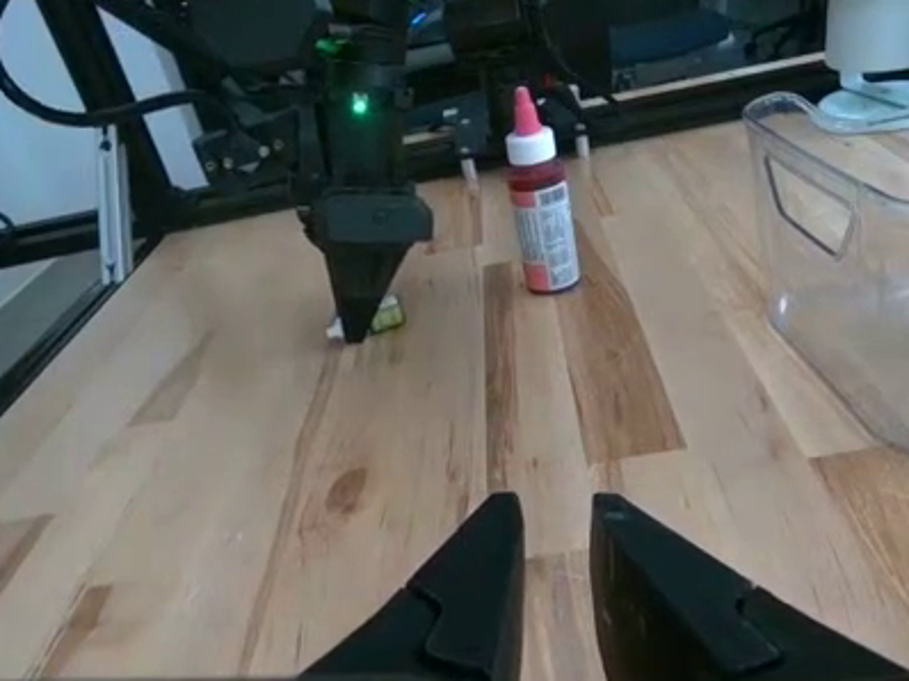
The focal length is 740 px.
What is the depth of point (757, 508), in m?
0.283
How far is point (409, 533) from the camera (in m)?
0.309
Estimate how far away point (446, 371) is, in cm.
41.3
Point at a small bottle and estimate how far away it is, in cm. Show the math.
Position in the image: (537, 174)
Edge pixels: (521, 87), (555, 292)
Span in the image = √((555 - 521)² + (292 - 87)²) = 208 px
True span ≈ 12.1 cm
Distance = focal length × true span / span in the image = 740 × 12.1 / 208 = 43.0 cm
